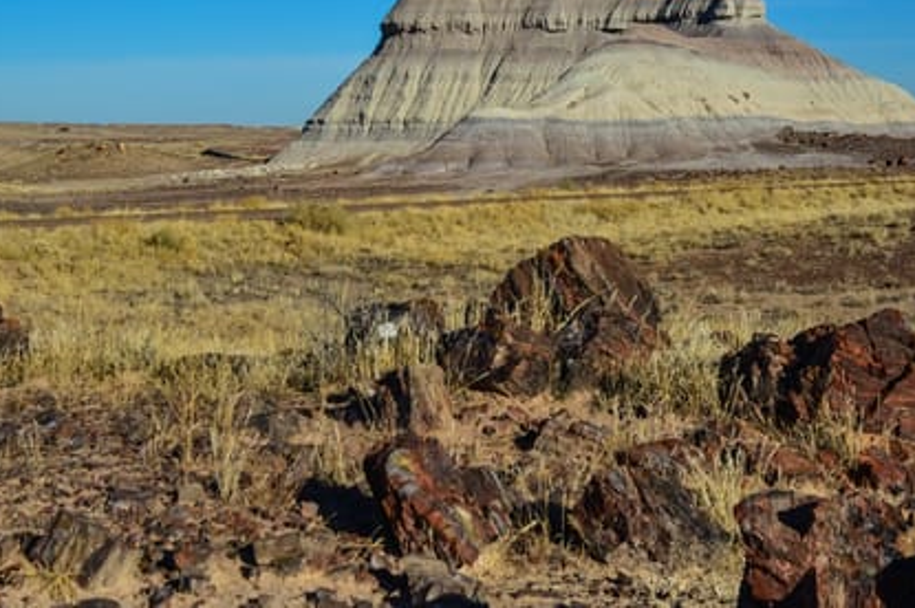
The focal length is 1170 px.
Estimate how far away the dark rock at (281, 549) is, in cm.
476.2
